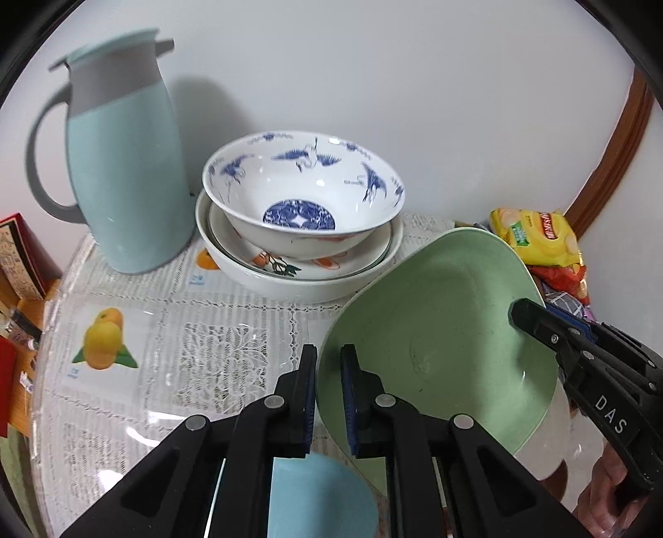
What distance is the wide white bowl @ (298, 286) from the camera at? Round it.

7 inches

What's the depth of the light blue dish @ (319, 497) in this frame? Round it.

5 inches

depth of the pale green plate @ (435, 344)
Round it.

5 inches

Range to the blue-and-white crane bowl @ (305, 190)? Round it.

11 inches

